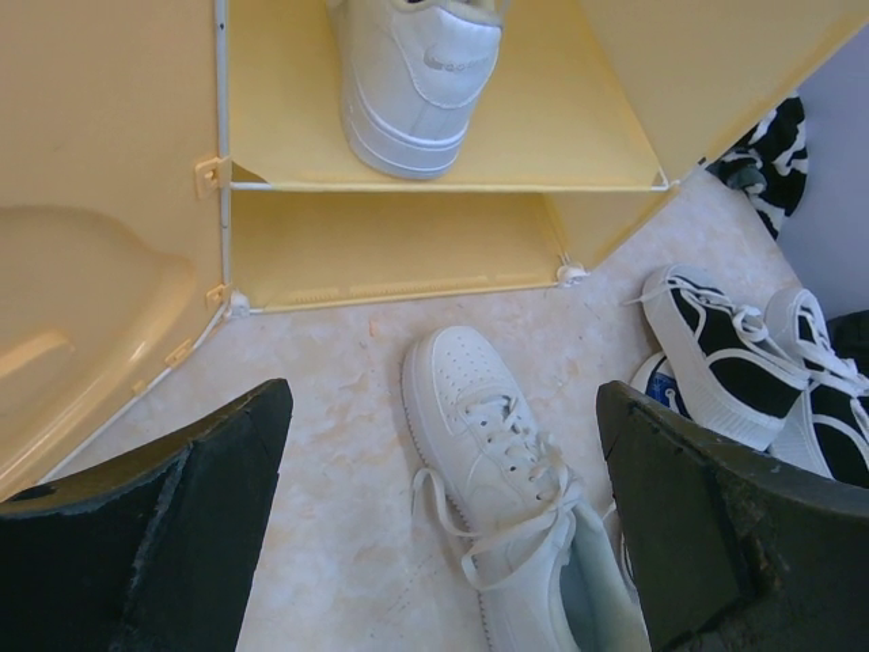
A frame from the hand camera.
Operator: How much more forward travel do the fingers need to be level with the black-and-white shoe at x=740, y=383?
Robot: 16.2 centimetres
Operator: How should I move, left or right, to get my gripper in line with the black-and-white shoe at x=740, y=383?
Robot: Right
